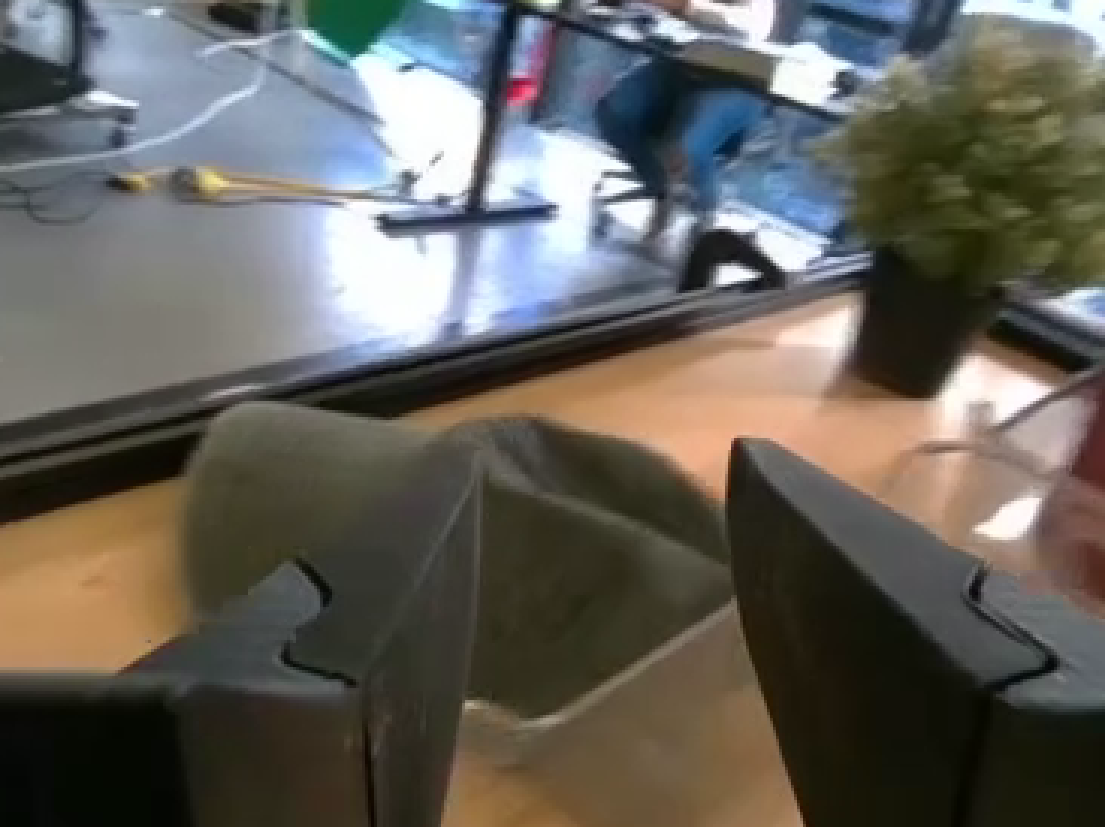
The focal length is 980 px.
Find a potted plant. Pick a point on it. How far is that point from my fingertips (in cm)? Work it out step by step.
Where the fingertips would meet: at (588, 498), depth ≈ 11.0 cm
Potted plant: at (994, 176), depth ≈ 51.6 cm
Forward = object depth - fingertip depth = 51.6 - 11.0 = 40.6 cm
Right of the fingertips ≈ 25.3 cm
Down from the fingertips ≈ -9.9 cm
Distance = √(forward² + right² + down²) = √(40.6² + 25.3² + (-9.9)²) = 48.9 cm
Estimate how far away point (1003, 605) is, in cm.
6.9
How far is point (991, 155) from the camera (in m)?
0.514
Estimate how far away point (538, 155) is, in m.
3.996
